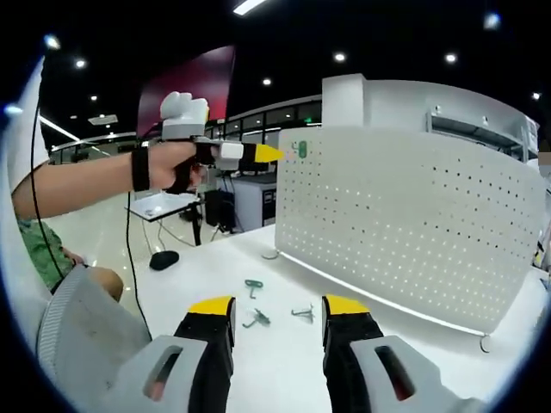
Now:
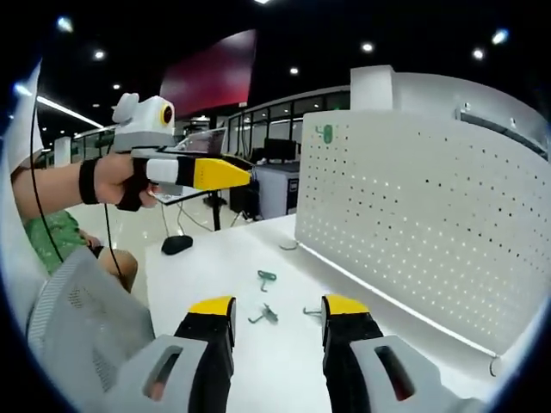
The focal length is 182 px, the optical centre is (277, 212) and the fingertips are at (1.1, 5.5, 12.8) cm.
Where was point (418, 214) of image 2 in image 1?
[396, 219]
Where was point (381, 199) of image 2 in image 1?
[356, 206]
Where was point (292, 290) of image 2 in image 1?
[279, 295]
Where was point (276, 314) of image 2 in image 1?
[268, 318]
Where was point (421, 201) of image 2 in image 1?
[399, 207]
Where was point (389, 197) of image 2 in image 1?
[363, 205]
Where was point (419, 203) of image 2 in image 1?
[397, 209]
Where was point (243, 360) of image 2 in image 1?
[239, 363]
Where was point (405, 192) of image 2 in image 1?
[381, 199]
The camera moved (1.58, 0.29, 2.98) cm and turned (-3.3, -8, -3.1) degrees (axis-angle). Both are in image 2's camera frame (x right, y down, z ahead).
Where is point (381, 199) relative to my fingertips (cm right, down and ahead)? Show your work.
Match in image 1: (356, 206)
Lens distortion: too large to triangulate
Depth by eye ≈ 30.5 cm
Right of the camera ≈ 19.7 cm
Down from the camera ≈ -2.5 cm
From the fingertips = (right, down, depth) - fingertips = (19.7, -2.5, 30.5) - (1.1, 5.5, 12.8) = (18.6, -8.0, 17.7) cm
Between the fingers? no
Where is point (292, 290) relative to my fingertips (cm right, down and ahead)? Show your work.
Match in image 1: (279, 295)
Lens distortion: small
With the camera's turn undone = (279, 295) rotated by (3.3, 8, 3.1) degrees = (300, 284)
Shift in x = 300 - 292 = 8 px, too small to triangulate
Depth by eye ≈ 35.2 cm
Right of the camera ≈ 3.0 cm
Down from the camera ≈ 16.1 cm
From the fingertips = (right, down, depth) - fingertips = (3.0, 16.1, 35.2) - (1.1, 5.5, 12.8) = (1.9, 10.6, 22.4) cm
Between the fingers? no
